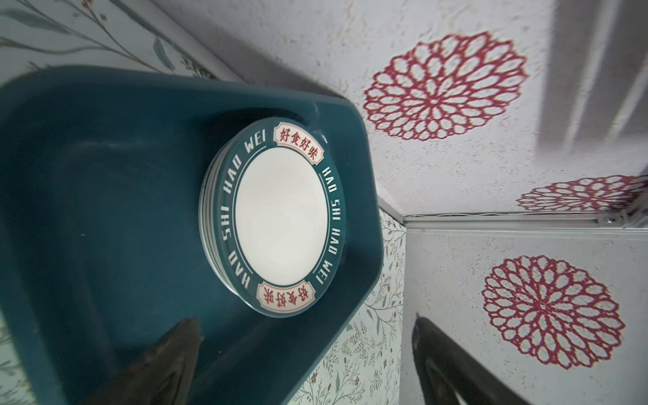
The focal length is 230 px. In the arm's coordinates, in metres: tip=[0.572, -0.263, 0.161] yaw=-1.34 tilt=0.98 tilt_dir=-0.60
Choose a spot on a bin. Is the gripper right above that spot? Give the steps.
Bin: pixel (105, 176)
Spot straight below the gripper: (170, 280)
Error right in the image ≈ -0.050 m
Error up in the image ≈ 0.076 m
Image right, in the arm's axes = (cos(yaw), sin(yaw)) = (cos(-1.34), sin(-1.34)) = (0.229, -0.973)
Image up, in the arm's axes = (-sin(yaw), cos(yaw)) = (0.973, 0.229)
Move = error right × image right + error up × image up = -0.050 × (0.229, -0.973) + 0.076 × (0.973, 0.229) = (0.062, 0.066) m
Goal = tip + move = (0.572, -0.263) + (0.062, 0.066) = (0.634, -0.197) m
Distance to move = √(0.062² + 0.066²) = 0.091 m
Lined up (within 0.02 m)? 0.091 ≥ 0.02, so no
